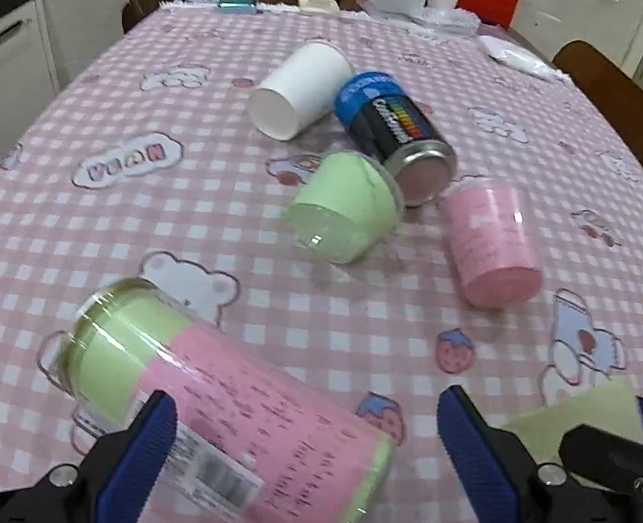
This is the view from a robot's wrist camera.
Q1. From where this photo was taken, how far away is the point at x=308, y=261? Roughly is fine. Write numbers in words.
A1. Twenty-six centimetres

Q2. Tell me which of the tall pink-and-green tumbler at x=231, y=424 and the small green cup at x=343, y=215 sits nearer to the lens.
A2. The tall pink-and-green tumbler

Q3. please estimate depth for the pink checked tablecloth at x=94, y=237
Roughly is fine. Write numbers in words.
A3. Twenty-four centimetres

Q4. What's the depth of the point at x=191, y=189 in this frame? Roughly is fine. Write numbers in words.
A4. Twenty-eight centimetres

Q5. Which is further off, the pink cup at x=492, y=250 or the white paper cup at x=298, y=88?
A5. The white paper cup

